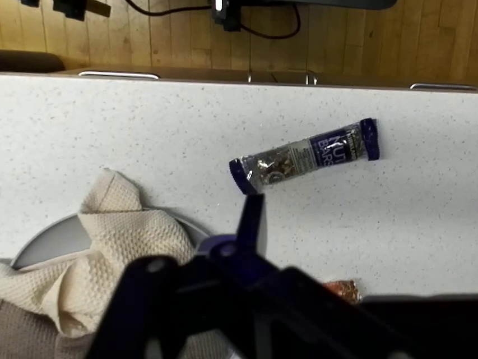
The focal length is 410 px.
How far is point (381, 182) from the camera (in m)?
0.471
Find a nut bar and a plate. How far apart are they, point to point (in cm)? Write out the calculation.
Nut bar: pixel (305, 156), depth: about 43.3 cm
Plate: pixel (51, 242), depth: about 43.7 cm
Gap in the image plane: about 28.6 cm
Depth gap = 43.7 - 43.3 = 0.4 cm
Total distance = sqrt(gap in the image plane^2 + depth gap^2) = sqrt(28.6^2 + 0.4^2) = 28.6 cm
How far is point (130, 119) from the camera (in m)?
0.421
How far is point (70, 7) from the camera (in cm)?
51.2
